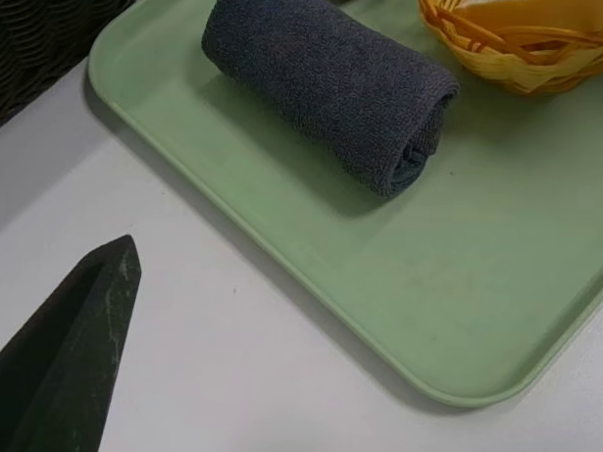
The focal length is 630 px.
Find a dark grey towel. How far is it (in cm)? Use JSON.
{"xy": [346, 82], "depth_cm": 25.8}
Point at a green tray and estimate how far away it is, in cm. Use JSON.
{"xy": [459, 269], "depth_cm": 27.7}
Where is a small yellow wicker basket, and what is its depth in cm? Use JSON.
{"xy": [537, 60], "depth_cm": 25.4}
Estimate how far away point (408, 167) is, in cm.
27.8
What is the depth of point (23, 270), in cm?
29.2
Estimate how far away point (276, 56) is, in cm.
27.0
